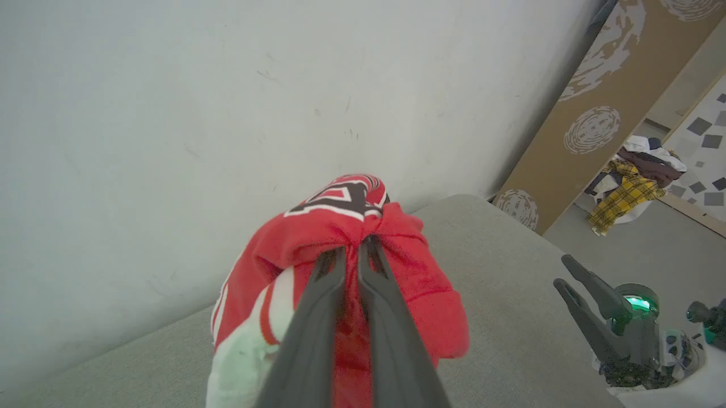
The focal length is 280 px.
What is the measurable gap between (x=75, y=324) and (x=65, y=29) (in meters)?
0.477

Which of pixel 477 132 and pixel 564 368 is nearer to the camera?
pixel 564 368

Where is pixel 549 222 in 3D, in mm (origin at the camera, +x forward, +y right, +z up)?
(1132, 770, -101)

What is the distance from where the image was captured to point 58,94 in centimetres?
26.8

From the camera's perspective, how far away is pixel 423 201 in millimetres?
846

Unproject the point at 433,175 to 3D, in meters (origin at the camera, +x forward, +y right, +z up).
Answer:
(0.781, 0.200, 0.063)

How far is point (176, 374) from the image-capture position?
14.02 inches

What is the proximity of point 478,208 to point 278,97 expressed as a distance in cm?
63.4

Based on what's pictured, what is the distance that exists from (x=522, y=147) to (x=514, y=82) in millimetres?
386

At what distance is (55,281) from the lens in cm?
38.9

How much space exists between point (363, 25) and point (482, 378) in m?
0.545

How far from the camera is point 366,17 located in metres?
0.392

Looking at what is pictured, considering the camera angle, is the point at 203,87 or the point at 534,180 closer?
the point at 203,87

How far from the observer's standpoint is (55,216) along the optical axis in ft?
1.106

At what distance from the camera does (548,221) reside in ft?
3.720

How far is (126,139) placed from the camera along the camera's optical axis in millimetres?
329

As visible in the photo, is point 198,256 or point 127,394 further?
point 198,256

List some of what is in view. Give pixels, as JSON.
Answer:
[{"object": "white sleeve", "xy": [249, 340]}, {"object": "brown patterned panel", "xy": [596, 113]}]
